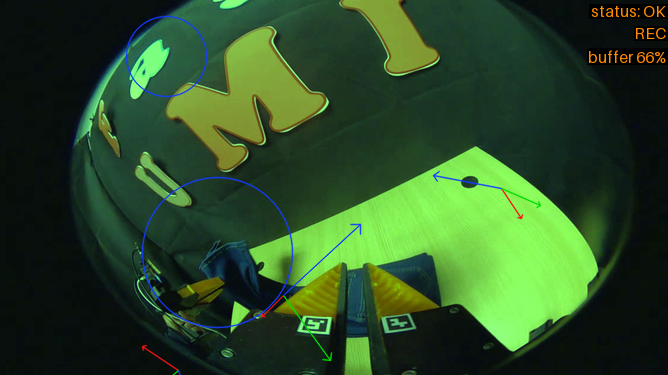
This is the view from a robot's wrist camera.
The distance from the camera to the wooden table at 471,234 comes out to 35.3 centimetres.
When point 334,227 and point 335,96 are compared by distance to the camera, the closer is point 335,96.
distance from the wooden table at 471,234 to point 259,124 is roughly 58.2 centimetres
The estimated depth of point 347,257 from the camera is 50.9 centimetres.
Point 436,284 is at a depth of 28.8 centimetres.
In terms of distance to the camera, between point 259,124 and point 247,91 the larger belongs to point 259,124.
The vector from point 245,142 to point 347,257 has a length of 44.9 centimetres.
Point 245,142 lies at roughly 42.4 centimetres from the camera.
